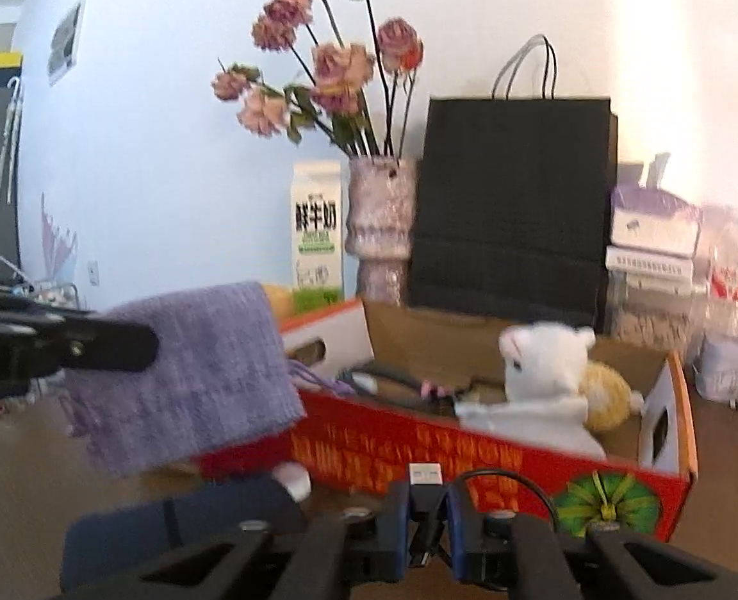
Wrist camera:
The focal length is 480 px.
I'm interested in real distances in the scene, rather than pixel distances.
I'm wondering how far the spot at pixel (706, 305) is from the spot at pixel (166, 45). 139.5 centimetres
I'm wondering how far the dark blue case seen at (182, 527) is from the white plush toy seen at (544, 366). 24.1 centimetres
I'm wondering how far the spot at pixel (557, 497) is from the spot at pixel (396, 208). 51.3 centimetres
